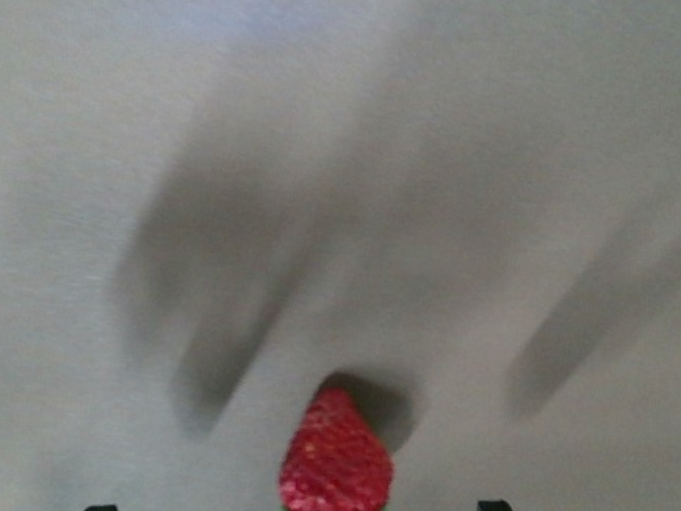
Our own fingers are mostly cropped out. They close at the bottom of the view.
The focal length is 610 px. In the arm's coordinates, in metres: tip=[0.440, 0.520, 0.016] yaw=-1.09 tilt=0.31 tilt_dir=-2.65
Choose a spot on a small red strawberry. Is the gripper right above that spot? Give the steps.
Small red strawberry: at (334, 478)
Going straight down, the gripper lands at: (303, 467)
Gap right in the image ≈ 0.010 m
Gap up in the image ≈ 0.019 m
Image right, in the arm's axes = (cos(yaw), sin(yaw)) = (cos(-1.09), sin(-1.09)) = (0.462, -0.887)
Image up, in the arm's axes = (-sin(yaw), cos(yaw)) = (0.887, 0.462)
Move = gap right · image right + gap up · image up = 0.010 · (0.462, -0.887) + 0.019 · (0.887, 0.462) = (0.021, 0.000) m
Goal = tip + move = (0.440, 0.520) + (0.021, 0.000) = (0.461, 0.520) m
Distance to move = √(0.021² + 0.000²) = 0.021 m
Lined up (within 0.02 m)? 0.021 ≥ 0.02, so no
